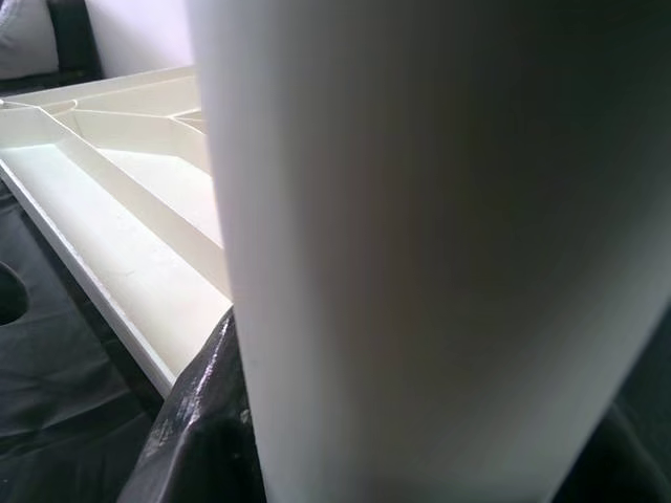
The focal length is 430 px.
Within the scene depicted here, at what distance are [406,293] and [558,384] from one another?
0.084ft

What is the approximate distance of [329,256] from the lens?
0.165 ft

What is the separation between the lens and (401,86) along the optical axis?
4.2 centimetres

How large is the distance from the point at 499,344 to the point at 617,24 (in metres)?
0.04

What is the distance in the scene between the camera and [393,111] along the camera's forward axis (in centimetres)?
4.3

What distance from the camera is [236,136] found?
0.177ft

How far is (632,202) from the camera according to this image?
1.83 inches

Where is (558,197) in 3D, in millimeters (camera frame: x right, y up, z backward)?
(24, 5, -45)

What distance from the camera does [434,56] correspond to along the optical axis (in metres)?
0.04

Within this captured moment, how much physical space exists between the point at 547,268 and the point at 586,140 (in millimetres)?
14

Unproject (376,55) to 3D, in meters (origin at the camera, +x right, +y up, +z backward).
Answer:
(0.004, 0.019, -0.042)

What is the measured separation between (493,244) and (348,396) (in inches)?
1.10

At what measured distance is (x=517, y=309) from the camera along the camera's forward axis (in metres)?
0.05

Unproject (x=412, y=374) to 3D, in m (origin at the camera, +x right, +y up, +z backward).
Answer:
(0.010, -0.017, -0.055)

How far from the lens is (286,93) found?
0.153 ft

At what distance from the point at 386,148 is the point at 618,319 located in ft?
0.13

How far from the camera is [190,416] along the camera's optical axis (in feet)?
0.20
